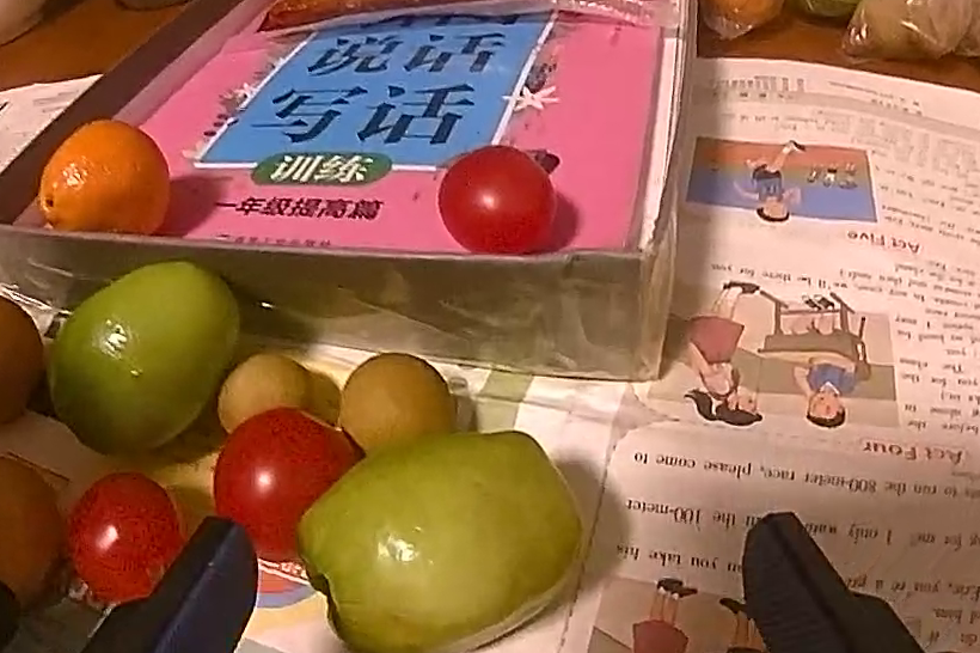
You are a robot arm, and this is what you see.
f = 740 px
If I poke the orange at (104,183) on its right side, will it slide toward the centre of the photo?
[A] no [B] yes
A
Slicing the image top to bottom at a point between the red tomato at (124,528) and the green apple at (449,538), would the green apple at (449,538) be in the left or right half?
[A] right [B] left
A
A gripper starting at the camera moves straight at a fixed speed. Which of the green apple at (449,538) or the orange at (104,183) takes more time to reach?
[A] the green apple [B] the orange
B
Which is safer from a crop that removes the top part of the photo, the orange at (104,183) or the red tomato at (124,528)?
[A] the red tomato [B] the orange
A
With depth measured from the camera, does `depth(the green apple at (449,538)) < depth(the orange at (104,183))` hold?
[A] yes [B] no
A
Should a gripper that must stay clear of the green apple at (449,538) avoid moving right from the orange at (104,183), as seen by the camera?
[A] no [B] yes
B
